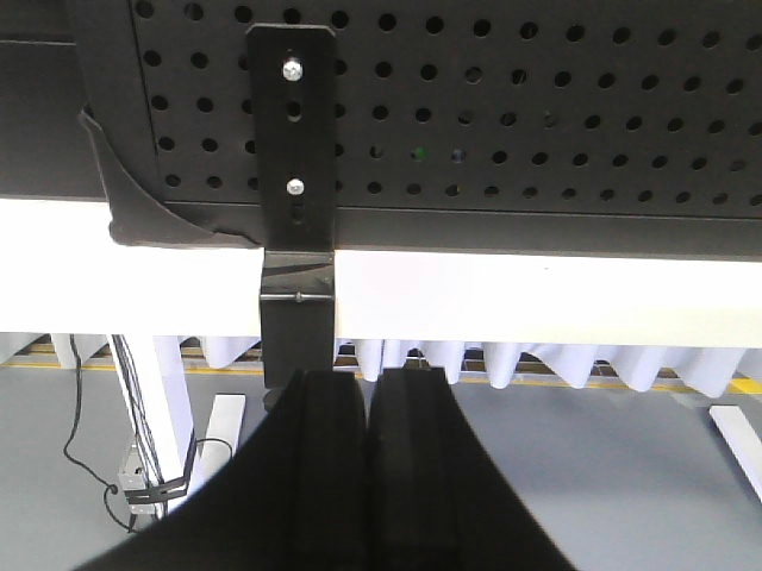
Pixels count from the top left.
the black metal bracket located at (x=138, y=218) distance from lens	261 millimetres
